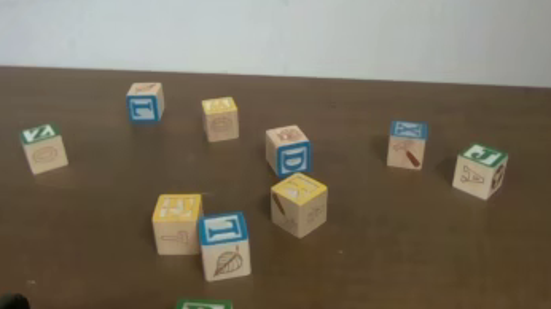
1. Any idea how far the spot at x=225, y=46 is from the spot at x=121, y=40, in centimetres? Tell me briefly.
About 13.0 cm.
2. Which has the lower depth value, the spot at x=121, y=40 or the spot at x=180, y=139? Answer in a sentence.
The spot at x=180, y=139 is the nearer one.
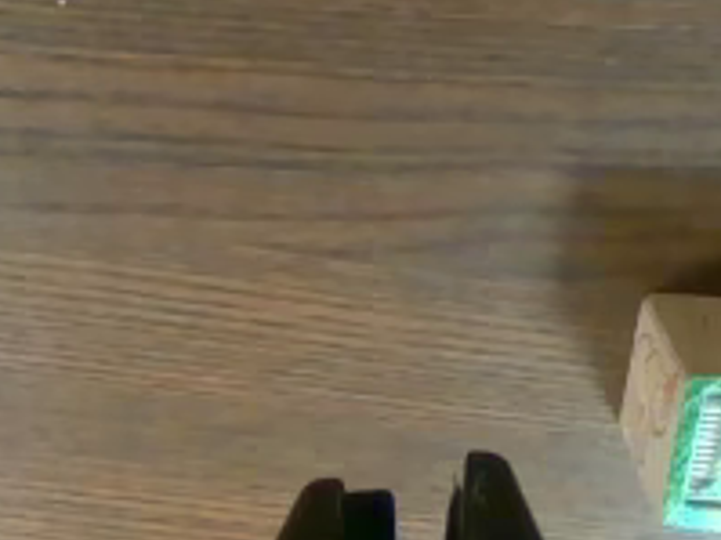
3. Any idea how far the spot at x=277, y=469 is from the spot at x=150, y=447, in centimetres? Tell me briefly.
About 2.5 cm.
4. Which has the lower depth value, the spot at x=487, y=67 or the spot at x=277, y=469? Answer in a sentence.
The spot at x=487, y=67 is the nearer one.
